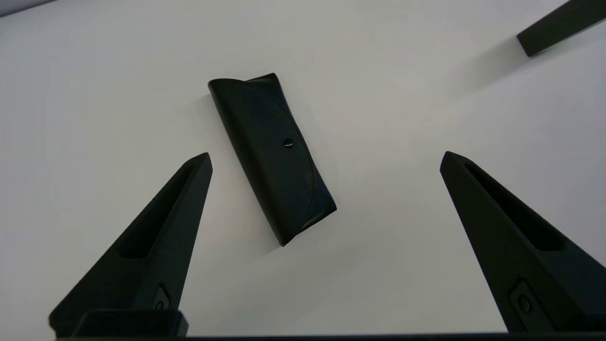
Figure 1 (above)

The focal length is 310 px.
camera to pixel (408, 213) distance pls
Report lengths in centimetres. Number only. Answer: 34.6
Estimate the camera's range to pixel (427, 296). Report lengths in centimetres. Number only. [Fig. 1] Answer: 34.1
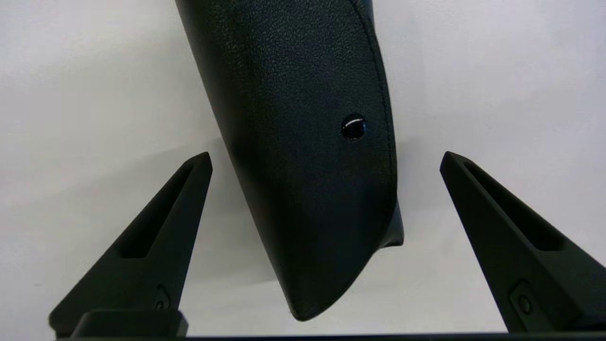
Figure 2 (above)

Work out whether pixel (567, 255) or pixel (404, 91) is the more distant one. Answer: pixel (404, 91)
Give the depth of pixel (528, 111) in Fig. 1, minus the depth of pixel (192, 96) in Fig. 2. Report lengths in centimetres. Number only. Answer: 23.4
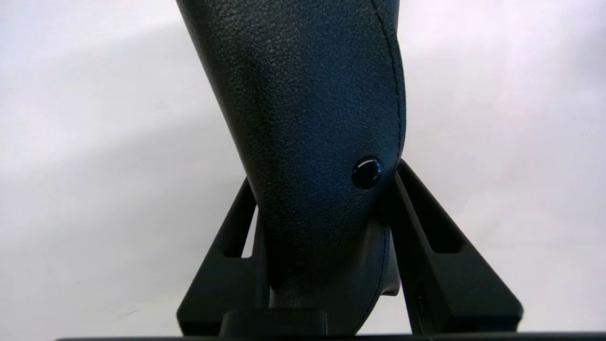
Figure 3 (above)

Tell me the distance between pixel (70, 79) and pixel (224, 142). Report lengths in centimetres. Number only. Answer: 10.5
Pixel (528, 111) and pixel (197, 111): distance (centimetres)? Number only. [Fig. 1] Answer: 39.4
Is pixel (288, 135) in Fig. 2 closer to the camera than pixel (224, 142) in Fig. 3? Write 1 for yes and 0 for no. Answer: 1
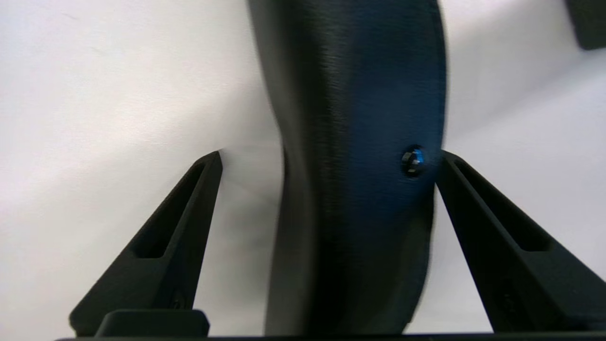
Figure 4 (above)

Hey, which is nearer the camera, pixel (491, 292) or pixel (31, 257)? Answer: pixel (491, 292)
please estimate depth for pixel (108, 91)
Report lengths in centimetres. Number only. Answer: 12.0
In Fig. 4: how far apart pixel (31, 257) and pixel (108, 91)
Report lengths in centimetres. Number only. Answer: 8.2
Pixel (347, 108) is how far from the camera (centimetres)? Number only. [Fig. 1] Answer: 34.8
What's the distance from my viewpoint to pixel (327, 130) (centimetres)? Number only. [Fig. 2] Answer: 11.1
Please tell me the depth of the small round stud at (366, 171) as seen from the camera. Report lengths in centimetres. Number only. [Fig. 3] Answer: 10.2
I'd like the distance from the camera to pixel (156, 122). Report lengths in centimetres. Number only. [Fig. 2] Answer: 14.2
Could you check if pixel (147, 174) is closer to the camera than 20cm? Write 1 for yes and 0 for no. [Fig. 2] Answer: 1
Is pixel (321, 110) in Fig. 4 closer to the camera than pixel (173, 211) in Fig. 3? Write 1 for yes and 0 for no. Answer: 1
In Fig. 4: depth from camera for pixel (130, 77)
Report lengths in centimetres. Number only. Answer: 11.9
